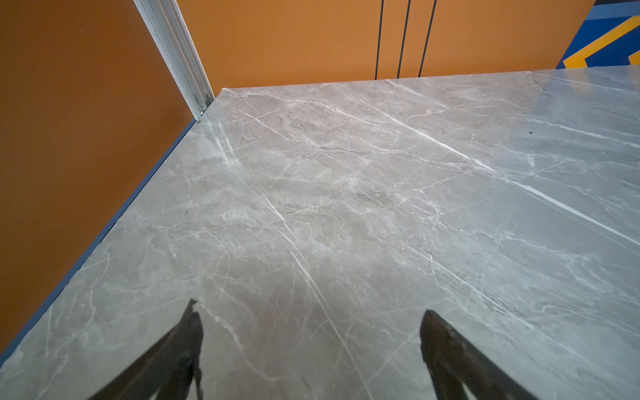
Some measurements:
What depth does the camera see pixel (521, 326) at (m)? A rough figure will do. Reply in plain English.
Measured from the camera, pixel (521, 326) is 0.14 metres away.
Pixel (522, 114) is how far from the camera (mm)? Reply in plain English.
The distance between the lens and pixel (522, 114) is 286 millimetres.
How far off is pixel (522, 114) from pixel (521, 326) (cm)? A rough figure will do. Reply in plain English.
The distance of pixel (521, 326) from pixel (522, 114) is about 26 centimetres.
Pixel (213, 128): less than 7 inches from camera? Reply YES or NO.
NO
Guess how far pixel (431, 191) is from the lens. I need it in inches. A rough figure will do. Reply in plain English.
From the lens, pixel (431, 191) is about 9 inches away.
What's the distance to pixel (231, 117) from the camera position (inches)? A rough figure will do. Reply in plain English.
Along the camera's viewing axis, pixel (231, 117) is 14 inches out.
